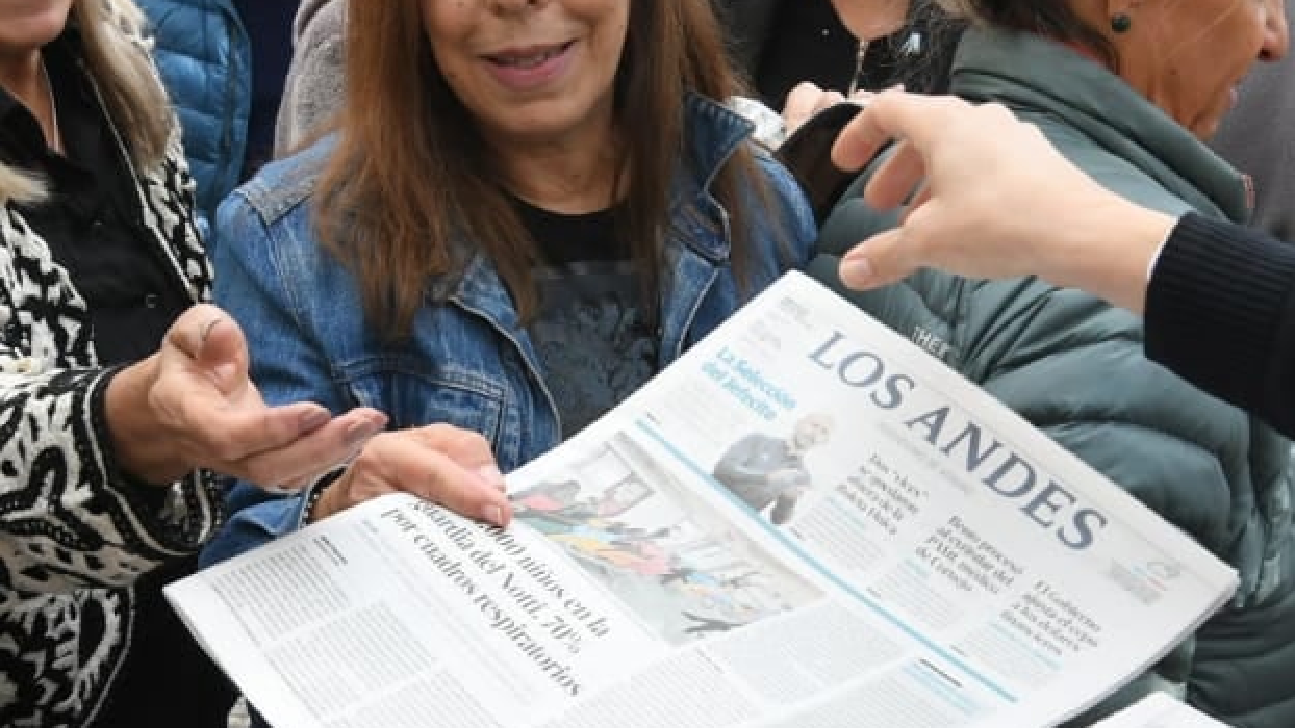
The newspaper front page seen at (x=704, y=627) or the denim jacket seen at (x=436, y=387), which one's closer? the newspaper front page
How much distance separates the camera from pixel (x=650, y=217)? approx. 1387 mm
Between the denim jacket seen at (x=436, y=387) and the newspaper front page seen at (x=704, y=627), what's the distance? approx. 286 mm
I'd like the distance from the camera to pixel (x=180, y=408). approx. 1080 mm
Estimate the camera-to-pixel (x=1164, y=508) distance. approx. 1044 mm
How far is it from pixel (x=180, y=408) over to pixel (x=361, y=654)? approx. 163 mm
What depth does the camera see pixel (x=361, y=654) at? approx. 1039 mm
